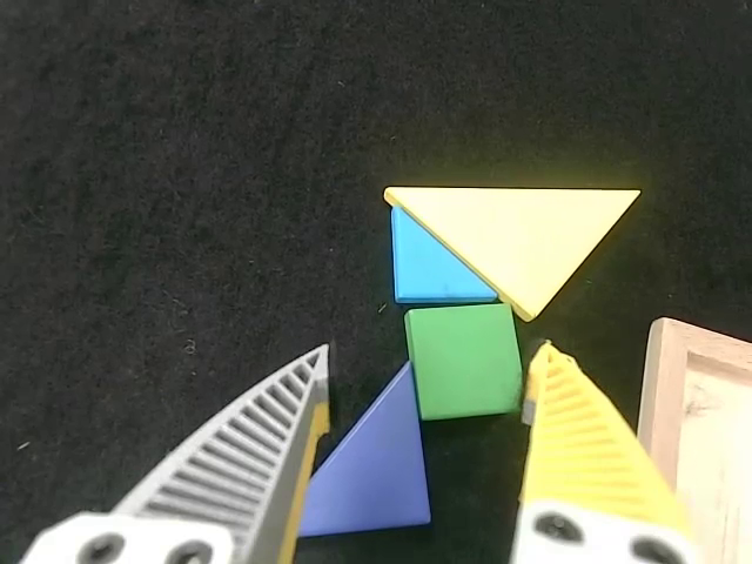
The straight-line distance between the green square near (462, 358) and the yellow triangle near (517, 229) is 52 millimeters.
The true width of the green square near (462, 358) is 36 millimeters.
